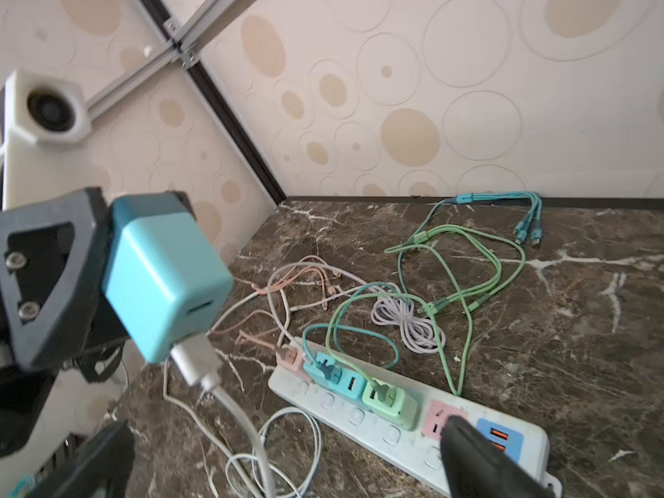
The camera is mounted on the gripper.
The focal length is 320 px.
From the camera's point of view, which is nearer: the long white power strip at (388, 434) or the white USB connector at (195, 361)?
The white USB connector
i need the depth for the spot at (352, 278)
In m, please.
0.542 metres
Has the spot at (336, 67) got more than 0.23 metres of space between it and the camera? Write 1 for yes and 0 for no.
1
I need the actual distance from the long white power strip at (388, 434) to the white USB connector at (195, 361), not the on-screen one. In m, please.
0.281 metres
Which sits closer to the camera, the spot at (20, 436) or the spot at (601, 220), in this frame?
The spot at (20, 436)
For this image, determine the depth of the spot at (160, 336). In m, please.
0.097 metres
